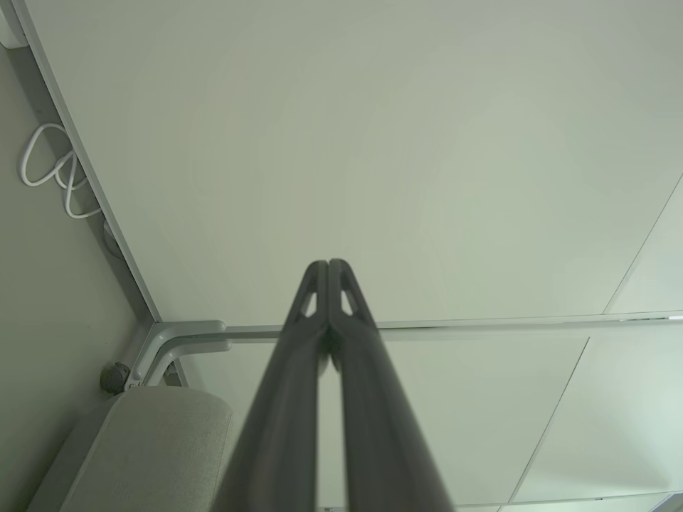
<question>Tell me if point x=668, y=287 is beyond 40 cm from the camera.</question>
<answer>Yes.</answer>
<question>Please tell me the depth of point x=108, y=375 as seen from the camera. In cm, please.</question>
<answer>79.4</answer>
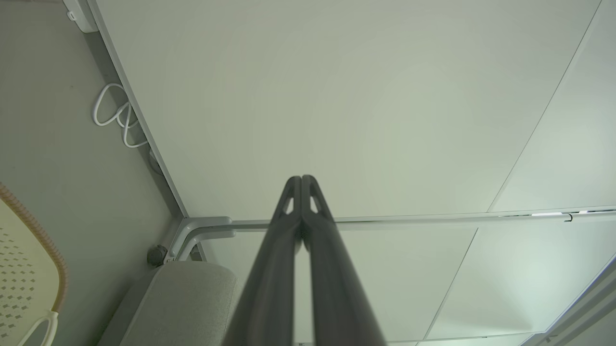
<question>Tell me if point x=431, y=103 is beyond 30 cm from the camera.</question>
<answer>Yes.</answer>
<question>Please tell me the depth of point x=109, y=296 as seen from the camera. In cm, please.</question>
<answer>60.5</answer>
